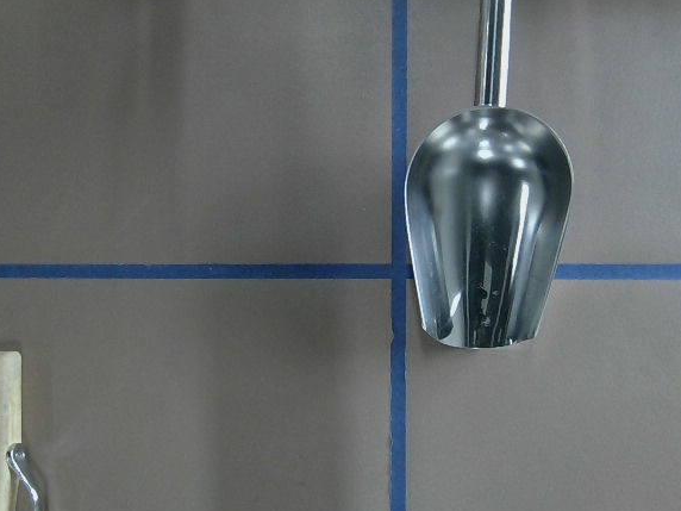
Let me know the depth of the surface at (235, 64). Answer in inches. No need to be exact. 15
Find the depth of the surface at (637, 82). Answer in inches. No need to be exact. 14
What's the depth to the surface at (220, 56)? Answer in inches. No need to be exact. 15
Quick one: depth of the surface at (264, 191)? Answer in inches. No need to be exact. 15
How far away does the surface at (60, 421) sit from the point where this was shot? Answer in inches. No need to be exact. 15
